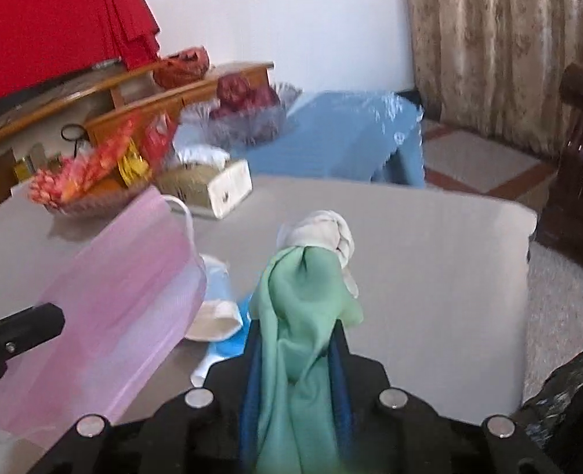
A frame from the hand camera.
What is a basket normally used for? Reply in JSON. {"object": "basket", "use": "holding or carrying items"}
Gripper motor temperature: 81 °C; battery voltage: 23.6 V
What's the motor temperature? 81 °C
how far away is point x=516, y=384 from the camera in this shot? Around 21.2 cm.
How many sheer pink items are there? There is one sheer pink item.
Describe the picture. A limp green item and a sheer pink one are in front of a grey surface, with colourful packets, a small box and a blue object further back.
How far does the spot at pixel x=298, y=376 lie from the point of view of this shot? The camera is 9.9 cm from the spot at pixel x=298, y=376.
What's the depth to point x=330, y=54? It's roughly 198.4 cm from the lens.
